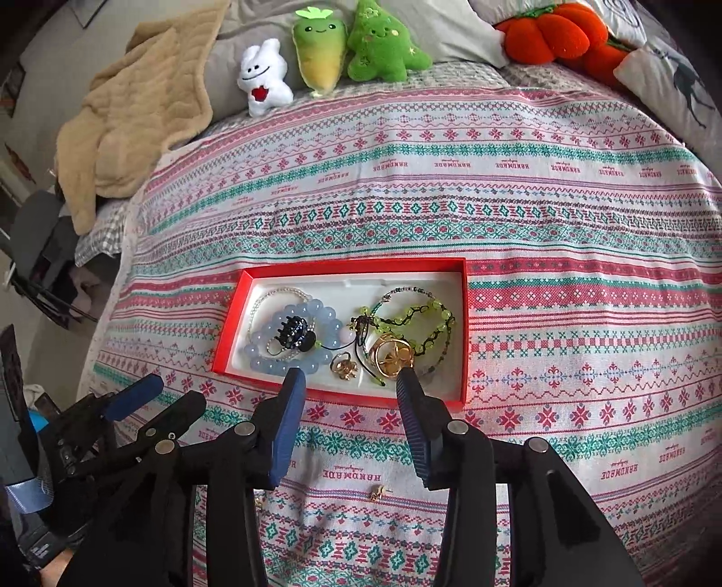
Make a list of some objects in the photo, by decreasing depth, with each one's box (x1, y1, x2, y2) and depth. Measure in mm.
1. red box: [212, 258, 468, 411], 223 mm
2. gold ring: [329, 351, 358, 381], 185 mm
3. gold ring: [370, 333, 414, 380], 175 mm

